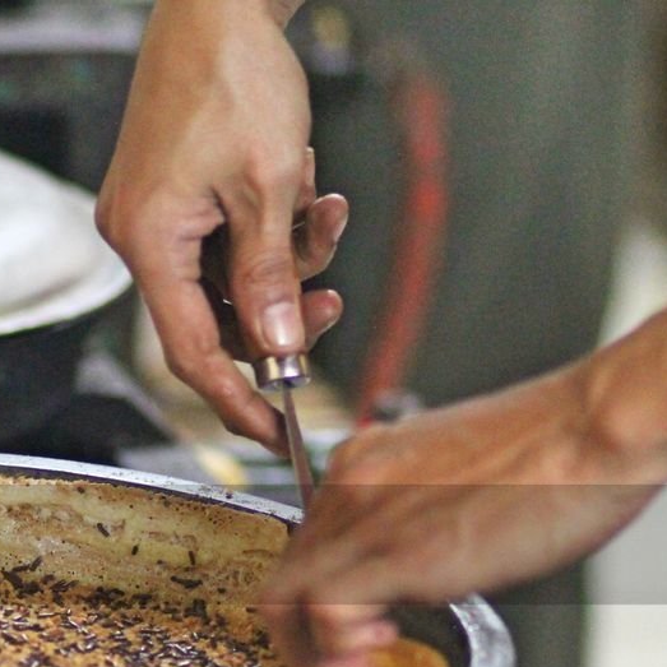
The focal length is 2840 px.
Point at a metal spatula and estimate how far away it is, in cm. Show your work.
Position in the image: (293, 430)
Edges: (278, 356), (306, 508)
Size in pixels = √((306 - 278)² + (508 - 356)²) = 155 px
True size ≈ 4.4 cm
Depth = focal length · true size / size in pixels = 2840 · 4.4 / 155 = 80.6 cm
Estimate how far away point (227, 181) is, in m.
0.827
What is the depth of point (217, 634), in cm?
79.1
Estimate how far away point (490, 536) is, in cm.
66.6
